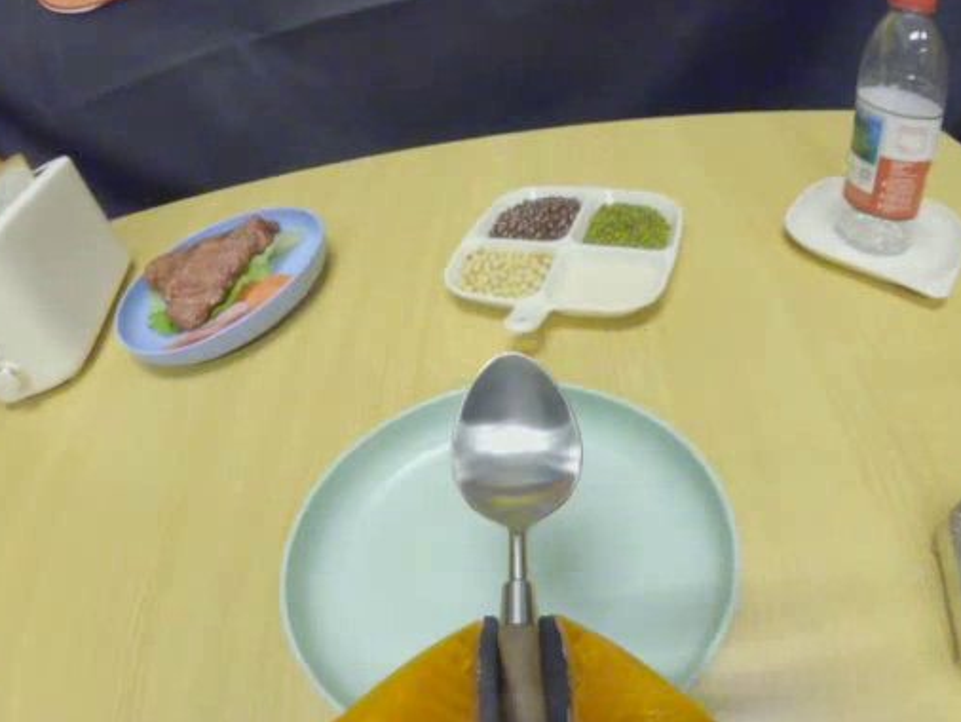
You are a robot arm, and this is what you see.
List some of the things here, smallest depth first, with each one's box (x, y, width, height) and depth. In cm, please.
- light green plate: [281, 388, 458, 319], 27.1 cm
- white divided dish: [444, 186, 240, 148], 41.2 cm
- brown meat: [142, 217, 137, 114], 44.4 cm
- blue plate: [114, 207, 211, 160], 44.8 cm

